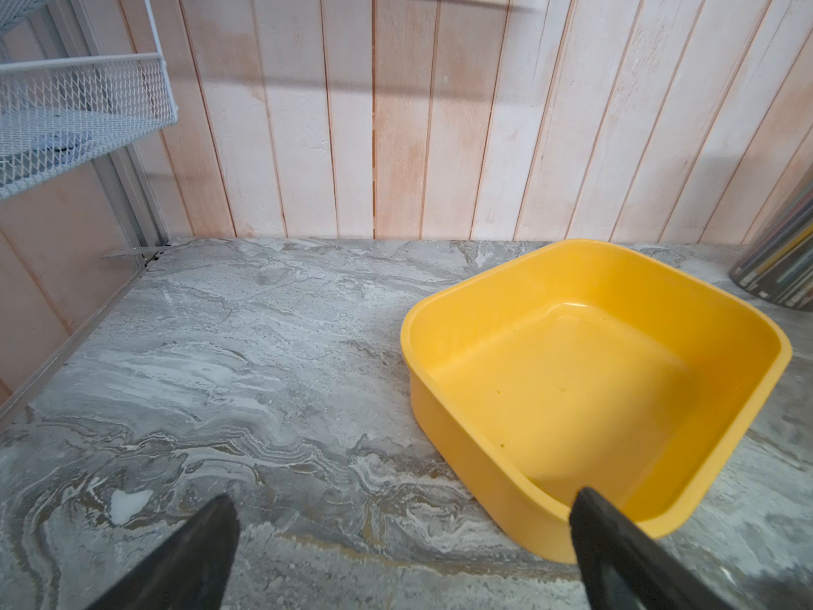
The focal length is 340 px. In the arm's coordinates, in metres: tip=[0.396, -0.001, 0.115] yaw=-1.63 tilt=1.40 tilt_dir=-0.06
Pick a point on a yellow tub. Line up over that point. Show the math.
Yellow tub: pixel (597, 371)
Spot straight below the gripper: below the picture
Offset right in the picture ~ 0.163 m
Offset up in the picture ~ 0.150 m
Picture right, in the arm's axes = (cos(yaw), sin(yaw)) = (cos(-1.63), sin(-1.63)) = (-0.059, -0.998)
Picture up, in the arm's axes = (-sin(yaw), cos(yaw)) = (0.998, -0.059)
Move = offset right * picture right + offset up * picture up = 0.163 * (-0.059, -0.998) + 0.150 * (0.998, -0.059) = (0.140, -0.172) m
New position = tip + move = (0.396, -0.001) + (0.140, -0.172) = (0.536, -0.173) m
Distance to move = sqrt(0.140**2 + (-0.172)**2) = 0.222 m
Lined up before the move (within 0.02 m)? 0.222 >= 0.02, so no
